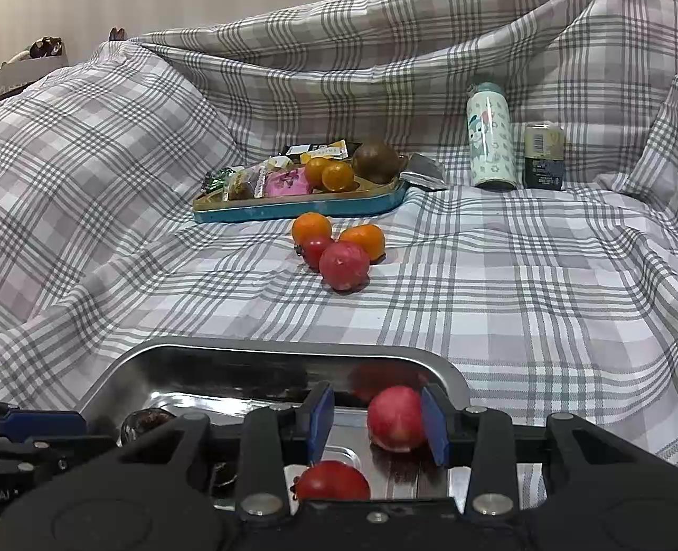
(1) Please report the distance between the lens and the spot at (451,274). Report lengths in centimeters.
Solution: 33 cm
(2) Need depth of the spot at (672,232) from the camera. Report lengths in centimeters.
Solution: 34 cm
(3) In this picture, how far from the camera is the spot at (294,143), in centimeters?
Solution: 69 cm
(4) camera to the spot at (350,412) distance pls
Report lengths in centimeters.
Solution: 24 cm
